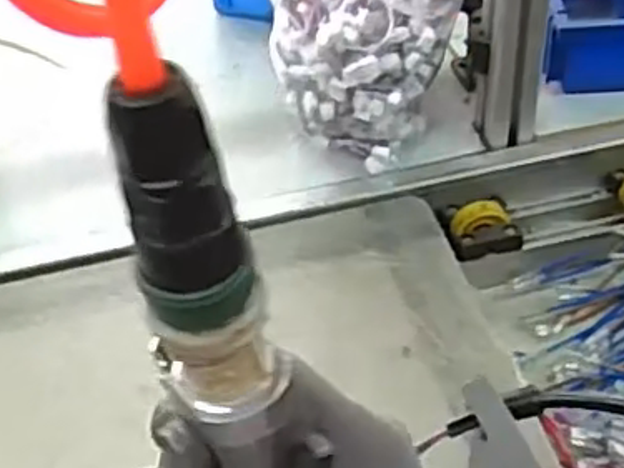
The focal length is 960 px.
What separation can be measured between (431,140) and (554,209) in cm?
12.3

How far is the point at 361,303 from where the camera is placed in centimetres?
68.7

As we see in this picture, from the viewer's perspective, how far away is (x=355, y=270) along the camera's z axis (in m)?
0.715

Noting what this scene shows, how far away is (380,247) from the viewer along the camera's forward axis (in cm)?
73.5

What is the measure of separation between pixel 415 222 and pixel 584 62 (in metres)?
0.208

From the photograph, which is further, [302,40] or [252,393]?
[302,40]

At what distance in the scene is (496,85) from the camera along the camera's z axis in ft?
2.481

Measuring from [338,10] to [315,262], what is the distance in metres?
0.194

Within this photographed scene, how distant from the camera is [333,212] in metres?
0.766

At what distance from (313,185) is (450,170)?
4.46 inches

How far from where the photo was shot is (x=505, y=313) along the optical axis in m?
0.775

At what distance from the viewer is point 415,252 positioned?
2.391 ft

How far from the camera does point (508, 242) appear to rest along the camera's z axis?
2.519ft

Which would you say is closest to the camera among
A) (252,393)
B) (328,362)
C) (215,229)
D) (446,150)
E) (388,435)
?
(215,229)

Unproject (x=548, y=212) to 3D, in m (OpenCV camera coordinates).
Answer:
(0.203, -0.019, 0.831)

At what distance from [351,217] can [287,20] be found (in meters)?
0.170

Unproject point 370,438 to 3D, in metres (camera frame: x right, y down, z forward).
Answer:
(0.018, 0.062, 0.294)

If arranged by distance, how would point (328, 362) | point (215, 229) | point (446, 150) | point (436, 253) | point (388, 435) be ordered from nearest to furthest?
1. point (215, 229)
2. point (388, 435)
3. point (328, 362)
4. point (436, 253)
5. point (446, 150)

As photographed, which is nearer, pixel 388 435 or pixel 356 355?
pixel 388 435

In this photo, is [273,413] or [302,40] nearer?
[273,413]

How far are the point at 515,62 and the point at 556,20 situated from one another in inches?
3.34

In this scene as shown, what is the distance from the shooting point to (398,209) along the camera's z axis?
773mm

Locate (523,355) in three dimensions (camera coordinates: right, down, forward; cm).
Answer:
(16.0, 9.2, 73.6)
